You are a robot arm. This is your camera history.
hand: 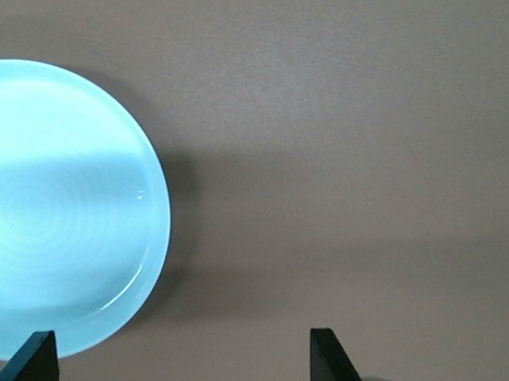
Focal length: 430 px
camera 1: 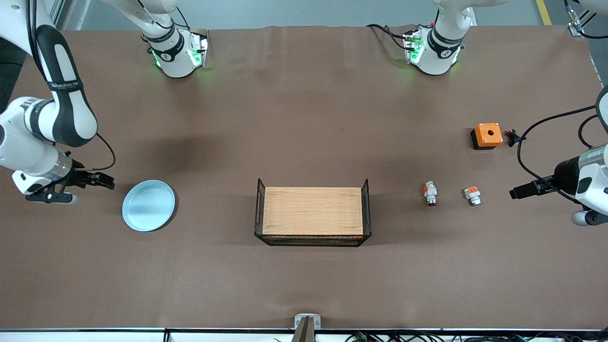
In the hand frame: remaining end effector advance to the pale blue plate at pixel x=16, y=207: 11.7 cm
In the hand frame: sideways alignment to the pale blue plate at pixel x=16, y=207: left by 11.5 cm
